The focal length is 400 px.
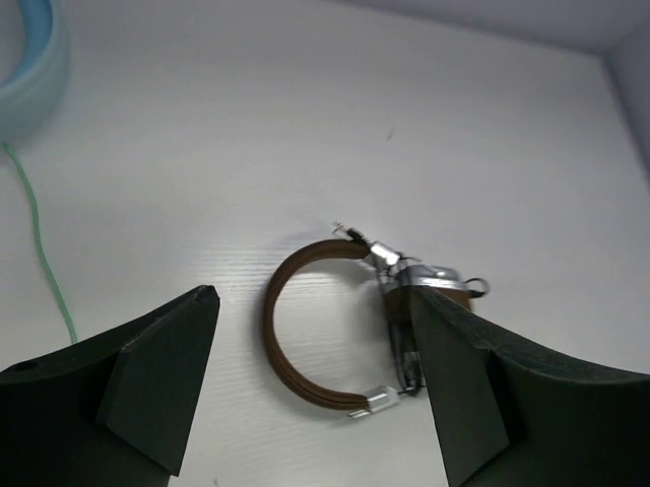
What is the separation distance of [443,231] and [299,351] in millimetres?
210

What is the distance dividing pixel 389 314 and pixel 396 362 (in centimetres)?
4.7

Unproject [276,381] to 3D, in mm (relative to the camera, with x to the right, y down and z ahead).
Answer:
(-43, 112, 335)

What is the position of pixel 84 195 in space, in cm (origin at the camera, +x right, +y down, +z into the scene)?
(-20.2, -4.5, 32.7)

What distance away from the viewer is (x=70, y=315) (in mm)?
298

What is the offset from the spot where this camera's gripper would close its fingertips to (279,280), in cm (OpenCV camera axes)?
(-3.5, 1.0, 18.8)

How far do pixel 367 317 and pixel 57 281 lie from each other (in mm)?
261

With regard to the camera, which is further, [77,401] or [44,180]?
[44,180]

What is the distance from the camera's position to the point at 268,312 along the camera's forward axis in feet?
1.08

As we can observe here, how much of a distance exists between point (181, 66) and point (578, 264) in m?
0.52

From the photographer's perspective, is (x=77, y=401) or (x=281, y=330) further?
(x=281, y=330)

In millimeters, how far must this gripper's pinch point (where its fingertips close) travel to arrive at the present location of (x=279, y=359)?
189

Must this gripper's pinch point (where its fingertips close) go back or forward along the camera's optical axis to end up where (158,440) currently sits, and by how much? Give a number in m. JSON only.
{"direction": "back", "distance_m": 0.049}

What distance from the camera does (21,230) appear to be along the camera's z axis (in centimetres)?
30.3

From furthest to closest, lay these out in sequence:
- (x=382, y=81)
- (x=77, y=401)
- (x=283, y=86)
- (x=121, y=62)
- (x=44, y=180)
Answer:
(x=382, y=81) → (x=283, y=86) → (x=121, y=62) → (x=44, y=180) → (x=77, y=401)

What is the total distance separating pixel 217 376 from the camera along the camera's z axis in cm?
32.1

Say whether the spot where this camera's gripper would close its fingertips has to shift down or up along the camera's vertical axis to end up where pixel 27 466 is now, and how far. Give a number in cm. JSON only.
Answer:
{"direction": "down", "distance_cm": 1.8}

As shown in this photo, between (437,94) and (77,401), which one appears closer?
(77,401)

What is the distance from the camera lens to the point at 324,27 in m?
0.47

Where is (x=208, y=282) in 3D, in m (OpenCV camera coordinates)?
(-0.102, 0.029, 0.340)

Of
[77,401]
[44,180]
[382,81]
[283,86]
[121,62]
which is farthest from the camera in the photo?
[382,81]

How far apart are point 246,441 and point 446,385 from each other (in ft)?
0.83

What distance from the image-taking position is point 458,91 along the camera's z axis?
52.2cm

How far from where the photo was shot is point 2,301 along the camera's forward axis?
0.29 metres

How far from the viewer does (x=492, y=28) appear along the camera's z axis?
0.59m

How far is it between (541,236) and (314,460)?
376 millimetres

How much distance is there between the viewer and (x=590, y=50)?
0.66 m
